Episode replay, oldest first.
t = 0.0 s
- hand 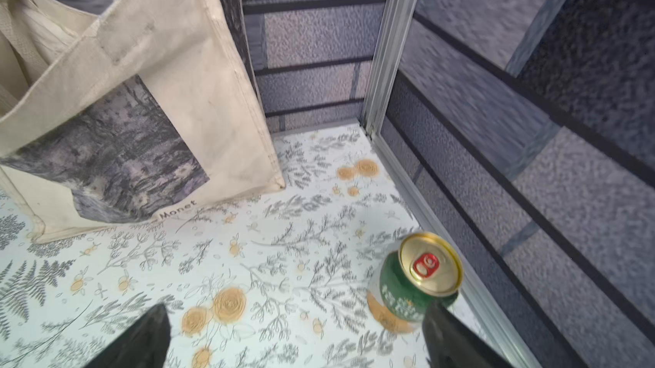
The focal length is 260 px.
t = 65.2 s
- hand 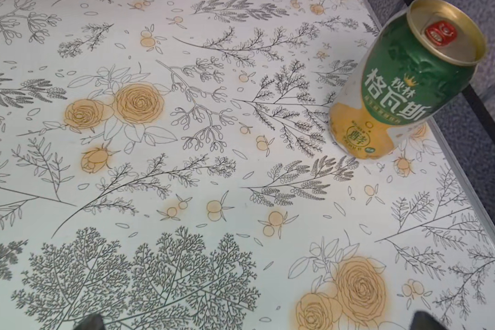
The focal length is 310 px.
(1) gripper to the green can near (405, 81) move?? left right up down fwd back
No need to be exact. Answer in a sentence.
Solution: Reaching the green can near (405, 81) means the fingers travel 95 mm to the right, 39 mm up and 133 mm forward.
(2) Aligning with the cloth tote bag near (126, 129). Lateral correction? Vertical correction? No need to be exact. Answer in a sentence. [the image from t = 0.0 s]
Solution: Along its own axes, the gripper should go toward the cloth tote bag near (126, 129) by 151 mm to the left and 14 mm up.
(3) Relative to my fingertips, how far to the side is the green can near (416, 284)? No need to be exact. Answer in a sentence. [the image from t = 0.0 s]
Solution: Laterally, the green can near (416, 284) lies away from the gripper tips by 101 mm to the right.
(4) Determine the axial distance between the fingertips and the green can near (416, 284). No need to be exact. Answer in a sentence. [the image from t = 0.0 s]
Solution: Along the gripper's pointing direction, the green can near (416, 284) lies ahead of the fingertips by 92 mm.
